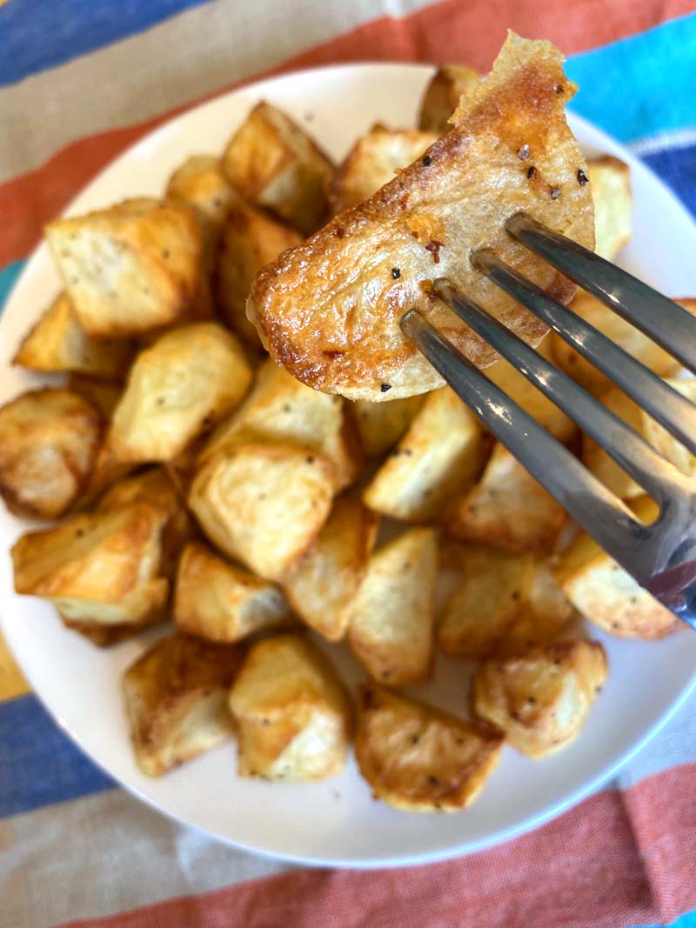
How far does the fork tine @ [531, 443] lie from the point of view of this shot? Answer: It's 13.7 centimetres away.
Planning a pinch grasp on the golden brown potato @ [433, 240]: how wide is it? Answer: It measures about 2.6 centimetres.
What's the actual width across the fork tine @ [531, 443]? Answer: That'd be about 0.4 centimetres.
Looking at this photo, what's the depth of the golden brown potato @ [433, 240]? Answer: Maybe 14.7 centimetres.
